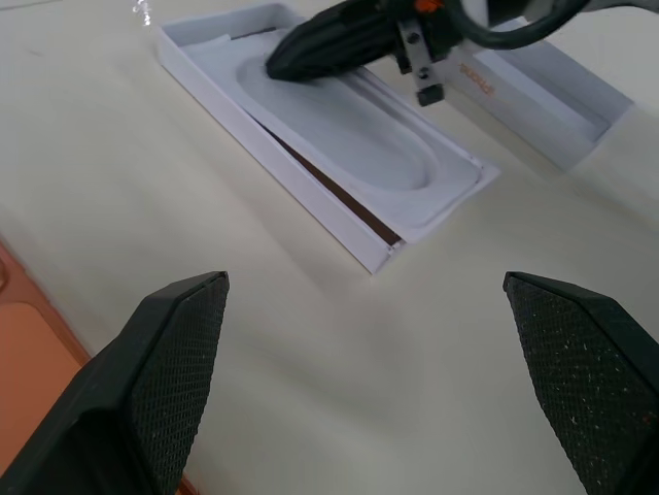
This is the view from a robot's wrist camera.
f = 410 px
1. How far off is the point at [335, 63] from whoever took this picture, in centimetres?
23.1 centimetres, roughly.
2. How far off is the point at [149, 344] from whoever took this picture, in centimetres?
Roughly 6.3 centimetres from the viewpoint.
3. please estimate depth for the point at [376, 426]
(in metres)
Estimated at 0.150 metres.
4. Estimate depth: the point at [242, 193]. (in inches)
About 7.7 inches.
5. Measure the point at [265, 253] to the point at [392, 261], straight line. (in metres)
0.060 metres or so.
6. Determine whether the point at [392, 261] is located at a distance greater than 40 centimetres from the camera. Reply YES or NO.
NO
